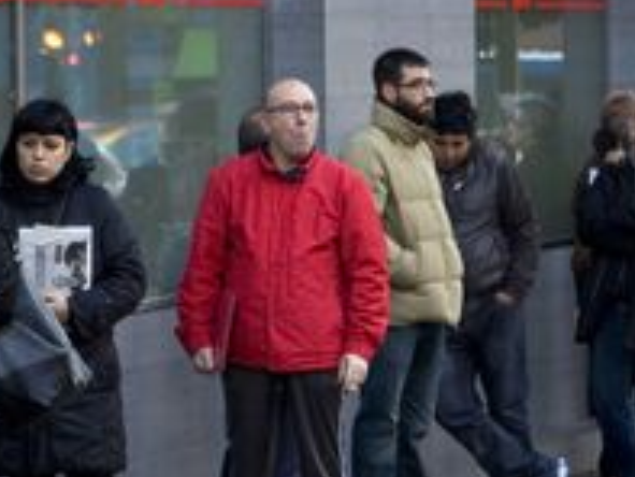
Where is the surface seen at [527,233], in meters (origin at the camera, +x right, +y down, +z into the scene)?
(0.87, -0.02, 13.11)

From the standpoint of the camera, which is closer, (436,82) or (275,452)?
(275,452)

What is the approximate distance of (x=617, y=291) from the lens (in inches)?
535

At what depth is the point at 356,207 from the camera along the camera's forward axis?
10939 mm

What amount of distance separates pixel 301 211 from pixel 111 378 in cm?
96

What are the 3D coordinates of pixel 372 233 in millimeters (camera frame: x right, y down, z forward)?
(191, -17, 10931)

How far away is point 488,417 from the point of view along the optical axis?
1321cm

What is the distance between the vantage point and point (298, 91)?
10.8 metres

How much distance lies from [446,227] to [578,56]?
4.65 meters

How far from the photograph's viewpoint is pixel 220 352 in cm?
1092

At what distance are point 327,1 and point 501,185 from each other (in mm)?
1091

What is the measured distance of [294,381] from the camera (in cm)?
1088

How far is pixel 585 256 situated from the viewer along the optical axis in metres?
14.8

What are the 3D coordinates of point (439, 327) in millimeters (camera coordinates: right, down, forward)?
(474, 343, 12158)

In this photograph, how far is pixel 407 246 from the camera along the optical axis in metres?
12.0

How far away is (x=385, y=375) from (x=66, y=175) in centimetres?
219

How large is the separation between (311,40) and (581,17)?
3638mm

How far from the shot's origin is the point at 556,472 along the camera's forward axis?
43.6 ft

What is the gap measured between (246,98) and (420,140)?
1.47 m
